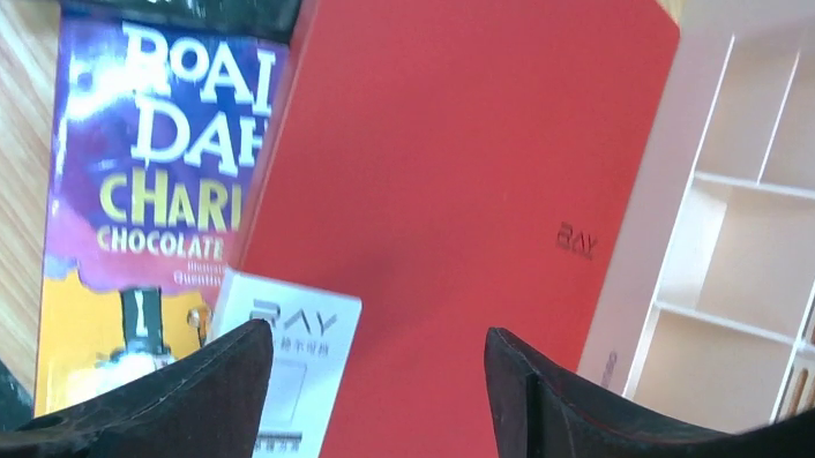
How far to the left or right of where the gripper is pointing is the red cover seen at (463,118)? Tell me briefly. Close to 0.037 metres to the right.
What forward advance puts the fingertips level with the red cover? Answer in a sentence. I'd say 0.123 metres.
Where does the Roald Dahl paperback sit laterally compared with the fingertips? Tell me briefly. Estimate: 0.089 metres to the left.
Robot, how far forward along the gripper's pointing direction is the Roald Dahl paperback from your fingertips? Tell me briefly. About 0.104 metres along the axis.
